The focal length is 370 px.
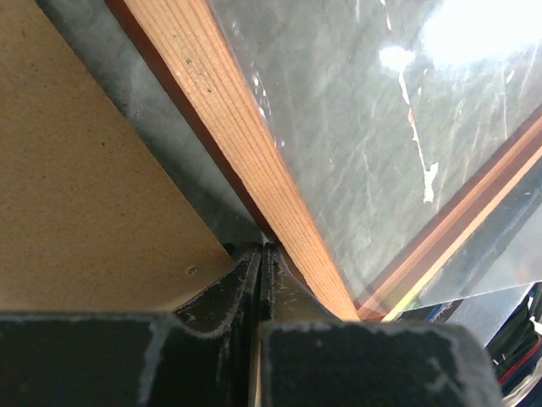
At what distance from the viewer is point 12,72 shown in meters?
0.07

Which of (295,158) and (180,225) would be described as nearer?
(180,225)

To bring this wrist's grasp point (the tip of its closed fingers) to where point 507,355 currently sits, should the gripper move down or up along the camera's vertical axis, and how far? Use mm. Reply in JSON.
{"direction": "down", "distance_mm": 390}

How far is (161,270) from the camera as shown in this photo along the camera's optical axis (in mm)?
122

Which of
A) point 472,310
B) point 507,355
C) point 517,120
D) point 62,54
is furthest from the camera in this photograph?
point 507,355

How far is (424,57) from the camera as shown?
16.2 centimetres

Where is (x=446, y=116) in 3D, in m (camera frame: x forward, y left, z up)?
(0.198, -0.097, 0.048)

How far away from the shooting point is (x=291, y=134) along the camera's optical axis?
0.14m

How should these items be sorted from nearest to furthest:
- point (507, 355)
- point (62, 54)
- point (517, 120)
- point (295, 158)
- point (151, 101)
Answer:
point (62, 54) < point (151, 101) < point (295, 158) < point (517, 120) < point (507, 355)

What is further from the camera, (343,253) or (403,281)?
(403,281)

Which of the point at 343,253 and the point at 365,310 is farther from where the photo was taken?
the point at 365,310

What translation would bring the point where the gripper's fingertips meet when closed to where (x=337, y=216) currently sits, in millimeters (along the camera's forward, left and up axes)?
(30, -36, 12)

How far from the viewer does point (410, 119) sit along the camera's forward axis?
17.8 centimetres

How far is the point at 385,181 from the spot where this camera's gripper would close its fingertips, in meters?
0.08

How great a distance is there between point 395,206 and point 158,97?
6.09 inches

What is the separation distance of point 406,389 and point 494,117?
260 millimetres

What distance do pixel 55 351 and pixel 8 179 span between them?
0.07m

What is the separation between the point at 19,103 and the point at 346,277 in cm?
18.1

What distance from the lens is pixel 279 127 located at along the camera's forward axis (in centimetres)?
13.0

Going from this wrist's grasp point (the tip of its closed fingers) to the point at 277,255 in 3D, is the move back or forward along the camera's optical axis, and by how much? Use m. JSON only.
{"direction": "back", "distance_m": 0.026}

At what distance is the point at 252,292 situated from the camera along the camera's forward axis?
93 mm

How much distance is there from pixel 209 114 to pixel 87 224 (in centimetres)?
4.4

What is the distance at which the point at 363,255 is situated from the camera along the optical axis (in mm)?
216

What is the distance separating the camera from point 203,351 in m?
0.04

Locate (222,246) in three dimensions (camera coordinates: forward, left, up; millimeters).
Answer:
(134, 18, -16)

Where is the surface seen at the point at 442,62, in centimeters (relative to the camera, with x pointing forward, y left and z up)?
(17.2, -8.2, 6.7)

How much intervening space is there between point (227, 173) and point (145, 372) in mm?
93
